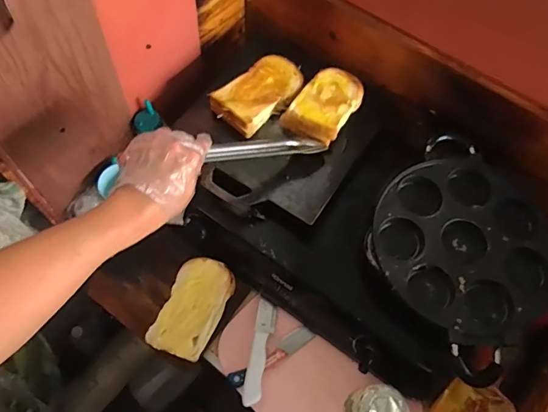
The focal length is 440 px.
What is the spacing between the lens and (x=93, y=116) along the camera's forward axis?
0.709m

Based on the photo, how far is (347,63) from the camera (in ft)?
2.697

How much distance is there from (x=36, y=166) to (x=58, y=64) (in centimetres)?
17.9

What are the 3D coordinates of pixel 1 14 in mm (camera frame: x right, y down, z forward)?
(-306, -215, 490)

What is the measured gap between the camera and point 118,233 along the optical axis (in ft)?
1.536

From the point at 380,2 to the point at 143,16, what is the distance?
0.483 meters

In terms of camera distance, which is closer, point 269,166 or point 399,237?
point 399,237

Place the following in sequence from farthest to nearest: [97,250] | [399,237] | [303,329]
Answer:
[303,329]
[399,237]
[97,250]

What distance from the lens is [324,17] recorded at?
2.625ft

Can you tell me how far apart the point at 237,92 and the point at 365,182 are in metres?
0.266

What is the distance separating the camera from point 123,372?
1.181m

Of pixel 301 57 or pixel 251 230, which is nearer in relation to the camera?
pixel 251 230

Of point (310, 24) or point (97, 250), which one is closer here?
point (97, 250)

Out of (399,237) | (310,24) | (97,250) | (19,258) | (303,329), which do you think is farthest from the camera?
(310,24)

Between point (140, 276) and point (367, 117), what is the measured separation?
0.482 m

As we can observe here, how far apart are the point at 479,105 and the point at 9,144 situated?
28.85 inches

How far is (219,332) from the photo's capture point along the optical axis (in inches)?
29.15

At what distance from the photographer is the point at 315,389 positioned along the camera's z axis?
2.350 ft

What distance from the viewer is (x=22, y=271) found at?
1.315ft

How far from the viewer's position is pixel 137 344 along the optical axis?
1.193 meters

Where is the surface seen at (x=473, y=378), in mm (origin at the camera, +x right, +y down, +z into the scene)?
(280, 241, 613)

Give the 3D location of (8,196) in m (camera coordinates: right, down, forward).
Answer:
(-0.399, -0.014, 0.658)

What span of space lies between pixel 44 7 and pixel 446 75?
0.605 meters
